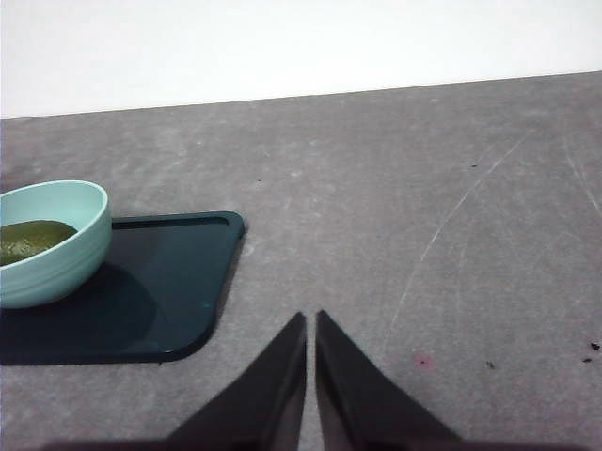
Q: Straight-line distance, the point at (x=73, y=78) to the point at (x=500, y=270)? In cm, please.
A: about 69.7 cm
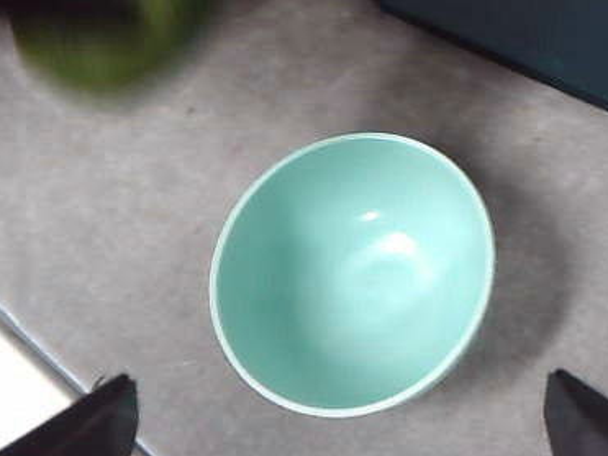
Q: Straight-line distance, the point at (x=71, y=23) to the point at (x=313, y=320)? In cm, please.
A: about 19.5 cm
